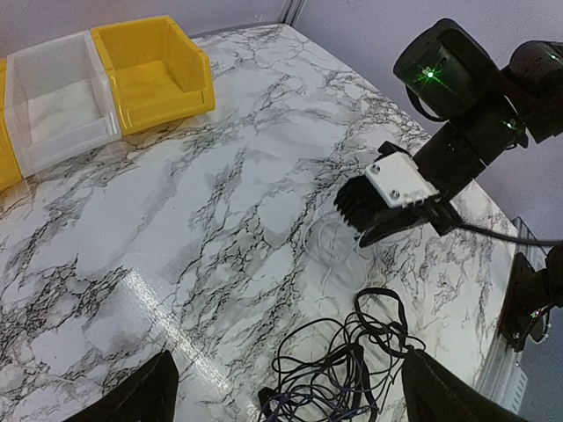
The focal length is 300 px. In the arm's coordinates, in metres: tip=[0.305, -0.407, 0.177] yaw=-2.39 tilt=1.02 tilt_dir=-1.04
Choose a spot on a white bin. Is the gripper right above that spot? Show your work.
White bin: pixel (62, 114)
Where the gripper would land: (227, 375)
Offset right in the image ≈ -0.255 m
Offset up in the image ≈ 0.268 m
Image right, in the arm's axes = (cos(yaw), sin(yaw)) = (cos(-2.39), sin(-2.39)) = (-0.731, -0.683)
Image up, in the arm's axes = (-sin(yaw), cos(yaw)) = (0.683, -0.731)
Move = offset right × image right + offset up × image up = -0.255 × (-0.731, -0.683) + 0.268 × (0.683, -0.731) = (0.369, -0.022) m
Goal = tip + move = (0.305, -0.407) + (0.369, -0.022) = (0.674, -0.429) m
Length of the move = √(0.369² + (-0.022)²) = 0.370 m
Lined up (within 0.02 m)? 0.370 ≥ 0.02, so no
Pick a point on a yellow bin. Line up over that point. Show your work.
Yellow bin: pixel (159, 72)
Where the gripper would land: (227, 375)
Offset right in the image ≈ -0.147 m
Offset up in the image ≈ 0.385 m
Image right, in the arm's axes = (cos(yaw), sin(yaw)) = (cos(-2.39), sin(-2.39)) = (-0.731, -0.683)
Image up, in the arm's axes = (-sin(yaw), cos(yaw)) = (0.683, -0.731)
Move = offset right × image right + offset up × image up = -0.147 × (-0.731, -0.683) + 0.385 × (0.683, -0.731) = (0.370, -0.181) m
Goal = tip + move = (0.305, -0.407) + (0.370, -0.181) = (0.675, -0.588) m
Length of the move = √(0.370² + (-0.181)²) = 0.412 m
Lined up already (within 0.02 m)? 0.412 ≥ 0.02, so no
